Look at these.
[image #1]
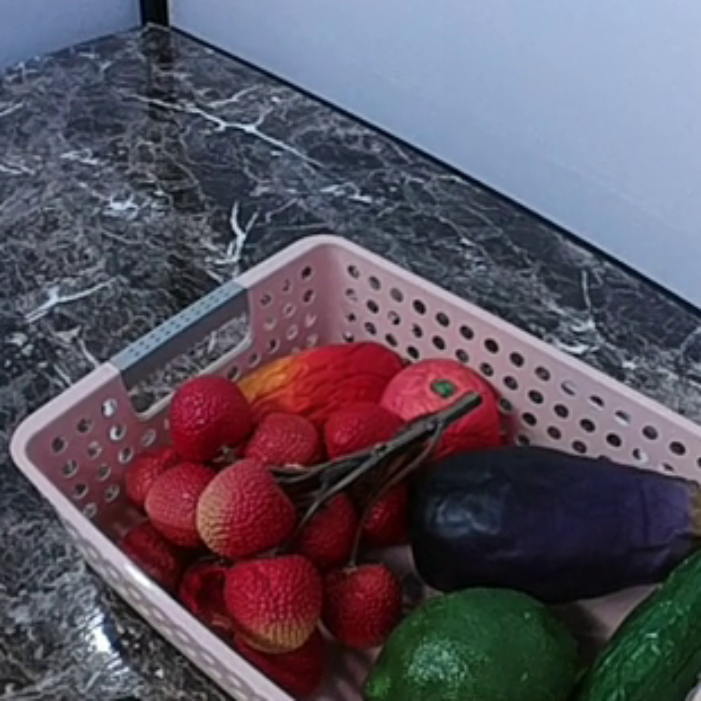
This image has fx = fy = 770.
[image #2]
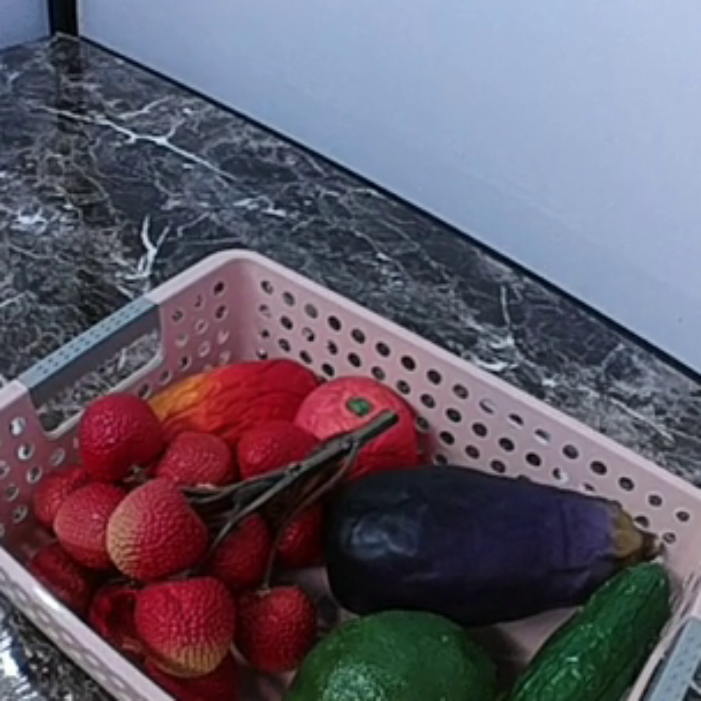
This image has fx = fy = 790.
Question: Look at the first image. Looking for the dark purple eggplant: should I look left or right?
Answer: Right.

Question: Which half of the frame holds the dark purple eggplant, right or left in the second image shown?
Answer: Right.

